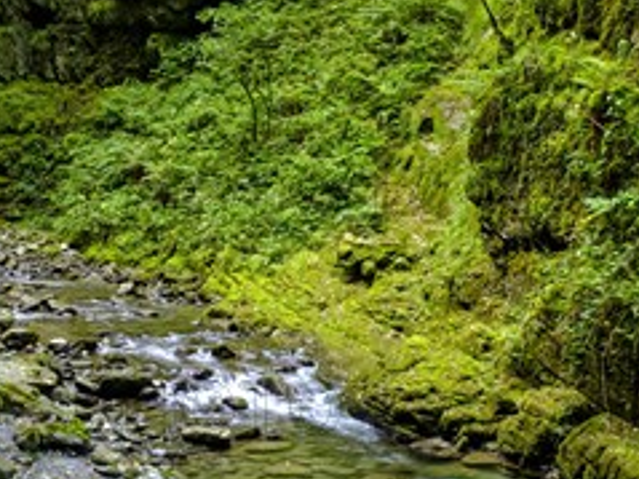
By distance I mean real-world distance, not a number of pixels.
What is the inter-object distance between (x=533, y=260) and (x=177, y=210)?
11.2 metres

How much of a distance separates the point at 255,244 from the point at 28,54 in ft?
42.9

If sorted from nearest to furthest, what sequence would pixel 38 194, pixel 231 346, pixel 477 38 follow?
pixel 231 346
pixel 477 38
pixel 38 194

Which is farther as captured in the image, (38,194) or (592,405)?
(38,194)

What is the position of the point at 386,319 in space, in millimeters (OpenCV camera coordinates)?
(1077, 1295, 15560)

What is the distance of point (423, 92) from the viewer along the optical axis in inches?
868

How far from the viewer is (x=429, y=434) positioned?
12.0m

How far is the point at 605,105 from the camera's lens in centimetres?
1288

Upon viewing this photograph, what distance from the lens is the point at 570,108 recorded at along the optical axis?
13534mm

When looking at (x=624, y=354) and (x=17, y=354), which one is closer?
(x=624, y=354)

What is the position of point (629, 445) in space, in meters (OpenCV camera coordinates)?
(3.30, 2.19, 10.20)

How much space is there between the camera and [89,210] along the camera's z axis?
81.4 feet

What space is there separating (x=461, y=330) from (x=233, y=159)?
1077cm

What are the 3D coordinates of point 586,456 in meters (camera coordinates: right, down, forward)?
(2.87, 2.33, 10.31)

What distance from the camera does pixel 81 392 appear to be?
13087mm

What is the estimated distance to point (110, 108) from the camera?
28152 millimetres

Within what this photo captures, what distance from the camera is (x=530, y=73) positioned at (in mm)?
14482

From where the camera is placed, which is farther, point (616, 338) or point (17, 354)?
point (17, 354)

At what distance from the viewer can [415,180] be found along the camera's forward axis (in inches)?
768

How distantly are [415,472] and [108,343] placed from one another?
21.5 ft

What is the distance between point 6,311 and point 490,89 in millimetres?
9013

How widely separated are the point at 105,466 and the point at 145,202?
14102 mm

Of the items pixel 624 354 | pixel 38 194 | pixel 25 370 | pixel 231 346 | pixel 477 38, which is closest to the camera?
pixel 624 354
